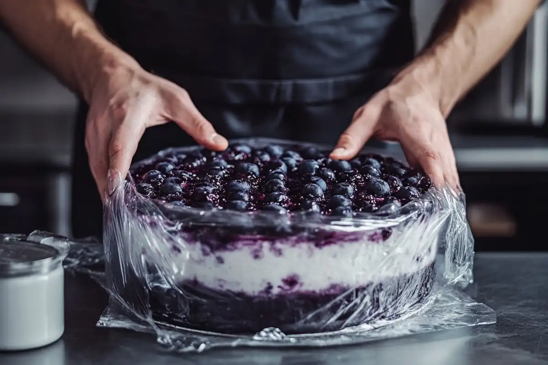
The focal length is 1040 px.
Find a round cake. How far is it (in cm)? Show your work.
Position in the image: (287, 237)
Endpoints: (137, 216), (435, 244)
Apparent span = sqrt((435 - 137)**2 + (244 - 216)**2) = 299 px
True span ~ 25.0 cm
Distance = focal length * true span / apparent span = 1040 * 25.0 / 299 = 87.0 cm
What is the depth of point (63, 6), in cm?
119.1
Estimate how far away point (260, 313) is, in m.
0.855
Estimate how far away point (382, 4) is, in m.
1.220
